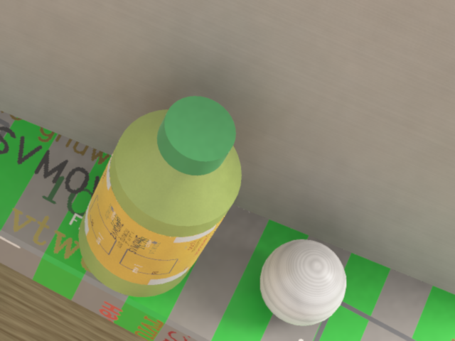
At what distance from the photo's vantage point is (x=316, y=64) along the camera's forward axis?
2.121ft

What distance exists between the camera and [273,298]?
28.25 inches

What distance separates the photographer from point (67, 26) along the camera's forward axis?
67.5cm

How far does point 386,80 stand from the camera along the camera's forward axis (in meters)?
0.64

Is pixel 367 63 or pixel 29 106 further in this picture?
pixel 29 106

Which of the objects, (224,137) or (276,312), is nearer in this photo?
(224,137)

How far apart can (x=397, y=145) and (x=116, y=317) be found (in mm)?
161

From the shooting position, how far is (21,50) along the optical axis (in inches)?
27.58

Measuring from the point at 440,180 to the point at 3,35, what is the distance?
0.20 m

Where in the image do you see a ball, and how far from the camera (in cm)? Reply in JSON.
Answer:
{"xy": [303, 282], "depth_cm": 71.0}

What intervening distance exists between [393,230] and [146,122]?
0.469ft

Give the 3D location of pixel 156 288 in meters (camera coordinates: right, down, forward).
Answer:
(-0.033, 0.054, 0.719)

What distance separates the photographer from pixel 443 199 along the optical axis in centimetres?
70.5

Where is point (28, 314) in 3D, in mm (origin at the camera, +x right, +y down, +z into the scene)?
(-199, 144, 1584)

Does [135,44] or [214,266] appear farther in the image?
[214,266]

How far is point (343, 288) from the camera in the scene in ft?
2.37

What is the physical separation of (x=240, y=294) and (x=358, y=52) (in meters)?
0.16

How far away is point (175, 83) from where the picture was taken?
688mm
